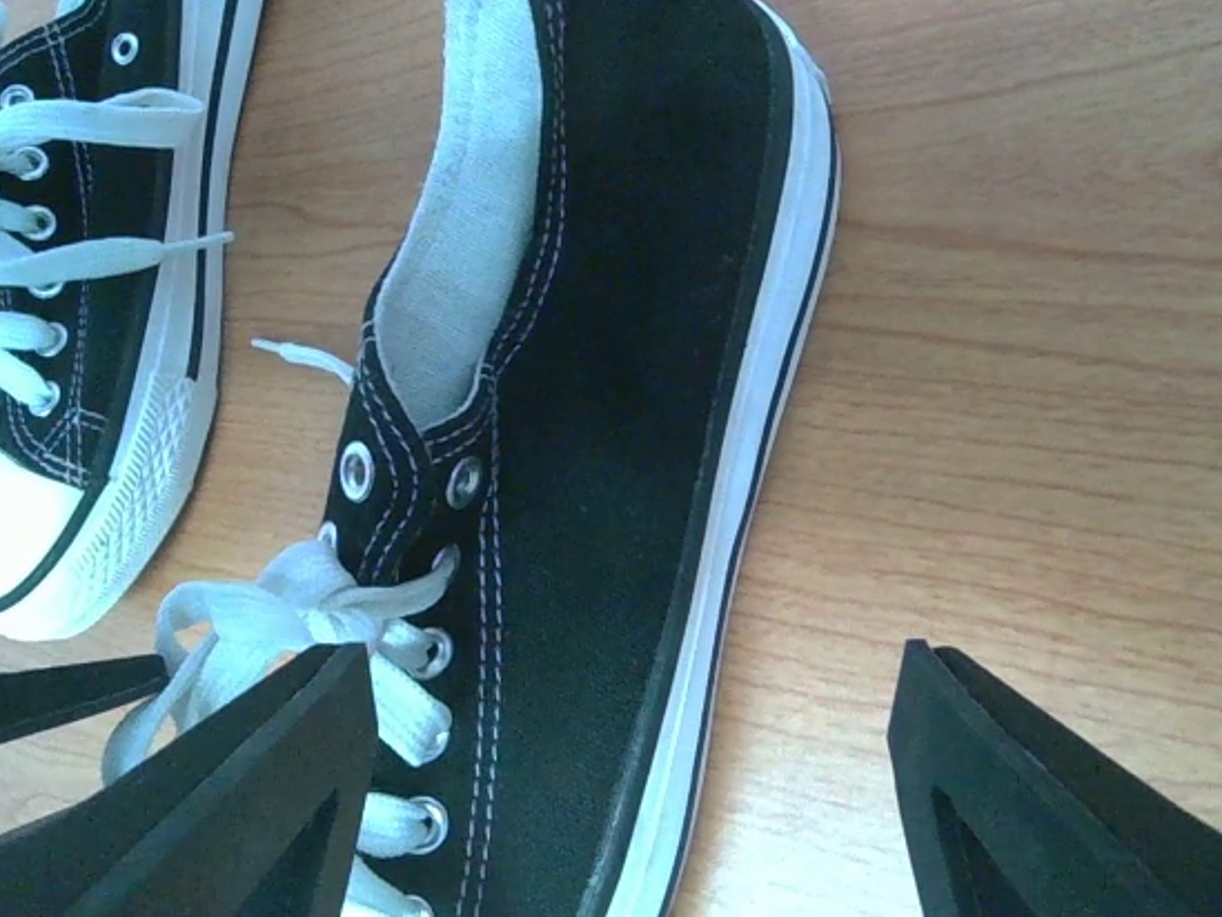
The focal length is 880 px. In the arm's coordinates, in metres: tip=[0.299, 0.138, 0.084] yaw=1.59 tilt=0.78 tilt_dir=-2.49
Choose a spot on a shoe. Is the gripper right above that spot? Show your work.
Shoe: pixel (94, 121)
Spot straight below the gripper: (840, 622)
Gap right in the picture ≈ -0.167 m
Gap up in the picture ≈ 0.115 m
Picture right, in the arm's axes = (cos(yaw), sin(yaw)) = (cos(1.59), sin(1.59)) = (-0.019, 1.000)
Picture up, in the arm's axes = (-sin(yaw), cos(yaw)) = (-1.000, -0.019)
Move = gap right × picture right + gap up × picture up = -0.167 × (-0.019, 1.000) + 0.115 × (-1.000, -0.019) = (-0.112, -0.169) m
New position = tip + move = (0.299, 0.138) + (-0.112, -0.169) = (0.187, -0.031) m
Distance to move = √((-0.112)² + (-0.169)²) = 0.203 m
Lined up (within 0.02 m)? 0.203 ≥ 0.02, so no
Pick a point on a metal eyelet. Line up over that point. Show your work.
Metal eyelet: pixel (357, 466)
Spot straight below the gripper: (840, 622)
Gap right in the picture ≈ -0.060 m
Gap up in the picture ≈ 0.027 m
Picture right, in the arm's axes = (cos(yaw), sin(yaw)) = (cos(1.59), sin(1.59)) = (-0.019, 1.000)
Picture up, in the arm's axes = (-sin(yaw), cos(yaw)) = (-1.000, -0.019)
Move = gap right × picture right + gap up × picture up = -0.060 × (-0.019, 1.000) + 0.027 × (-1.000, -0.019) = (-0.026, -0.061) m
New position = tip + move = (0.299, 0.138) + (-0.026, -0.061) = (0.273, 0.077) m
Distance to move = √((-0.026)² + (-0.061)²) = 0.066 m
Lined up before moving (within 0.02 m)? 0.066 ≥ 0.02, so no
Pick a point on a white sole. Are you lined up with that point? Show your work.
White sole: pixel (806, 217)
Spot straight below the gripper: (840, 622)
Gap right in the picture ≈ 0.002 m
Gap up in the picture ≈ 0.071 m
Picture right, in the arm's axes = (cos(yaw), sin(yaw)) = (cos(1.59), sin(1.59)) = (-0.019, 1.000)
Picture up, in the arm's axes = (-sin(yaw), cos(yaw)) = (-1.000, -0.019)
Move = gap right × picture right + gap up × picture up = 0.002 × (-0.019, 1.000) + 0.071 × (-1.000, -0.019) = (-0.071, 0.001) m
New position = tip + move = (0.299, 0.138) + (-0.071, 0.001) = (0.228, 0.139) m
Distance to move = √((-0.071)² + 0.001²) = 0.071 m
Lined up (within 0.02 m)? 0.071 ≥ 0.02, so no
